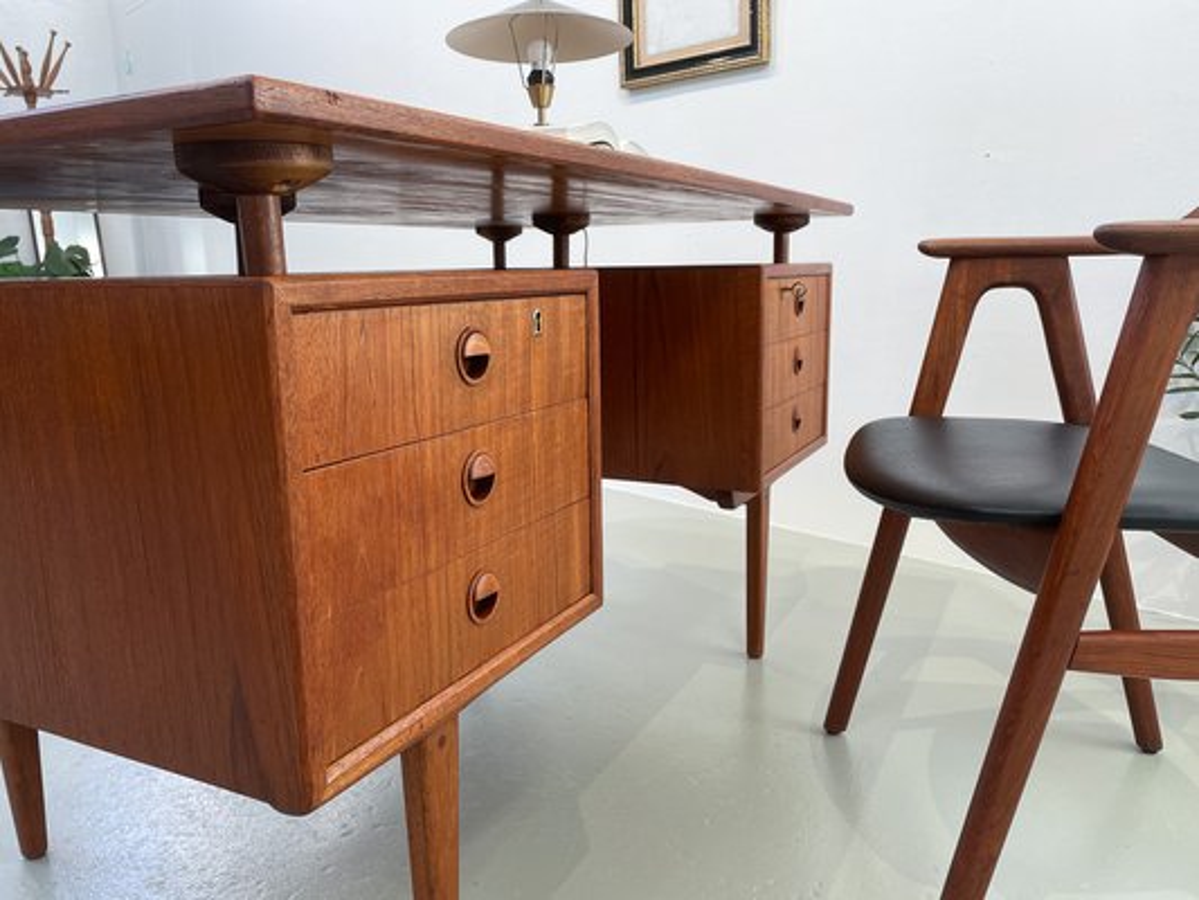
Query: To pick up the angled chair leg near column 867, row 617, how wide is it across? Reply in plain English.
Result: That'd be about 0.04 meters.
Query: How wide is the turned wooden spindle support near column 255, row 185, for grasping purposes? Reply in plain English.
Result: My estimate is 0.11 meters.
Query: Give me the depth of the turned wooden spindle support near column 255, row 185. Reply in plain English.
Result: 1.03 meters, roughly.
